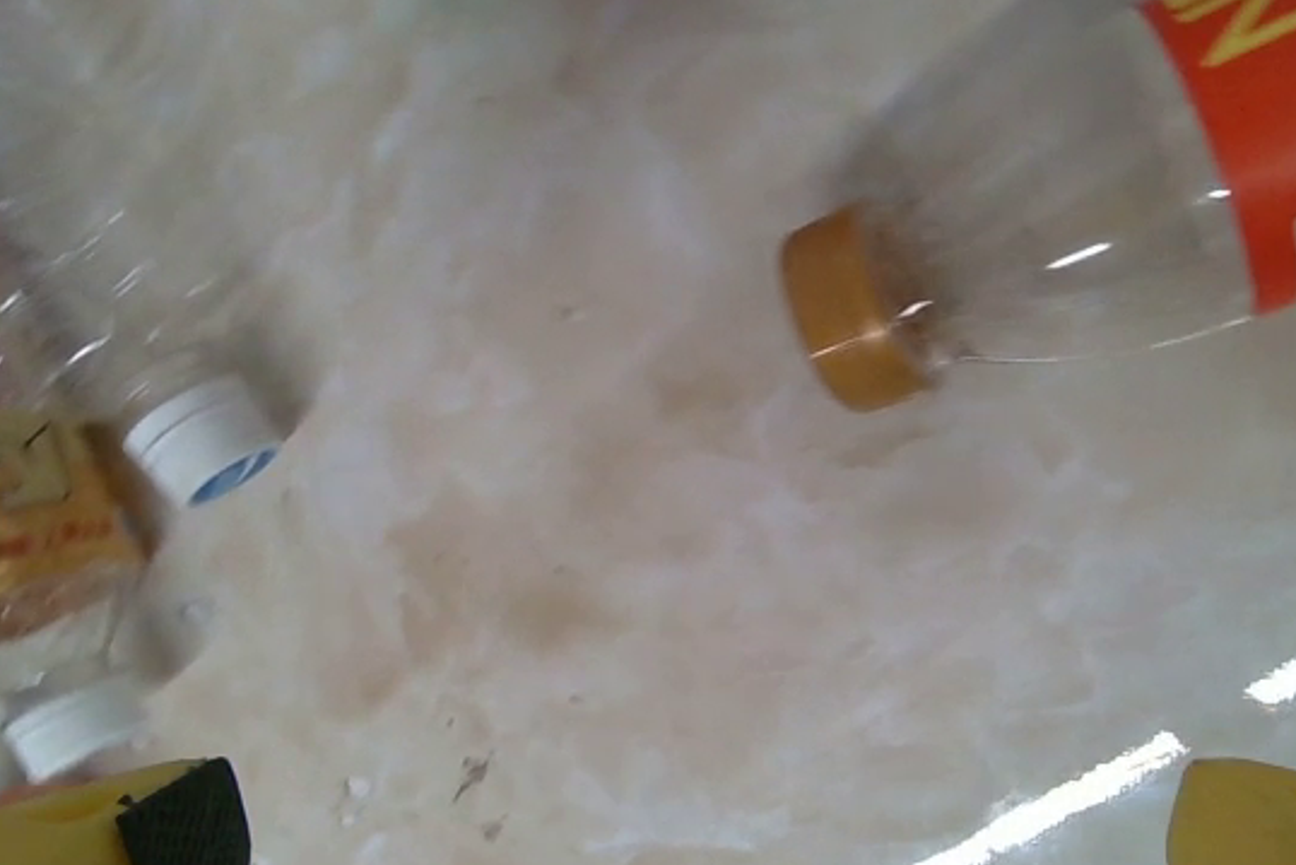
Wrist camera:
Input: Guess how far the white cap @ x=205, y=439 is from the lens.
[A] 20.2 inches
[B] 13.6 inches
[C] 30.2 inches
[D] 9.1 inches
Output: D
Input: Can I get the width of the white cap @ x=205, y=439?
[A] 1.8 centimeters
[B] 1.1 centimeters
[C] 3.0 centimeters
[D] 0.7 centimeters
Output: C
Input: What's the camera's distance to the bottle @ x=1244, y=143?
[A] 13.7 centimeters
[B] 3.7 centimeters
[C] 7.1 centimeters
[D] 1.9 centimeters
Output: A
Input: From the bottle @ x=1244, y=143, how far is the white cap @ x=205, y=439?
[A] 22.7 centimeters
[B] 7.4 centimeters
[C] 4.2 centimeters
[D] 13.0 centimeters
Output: A
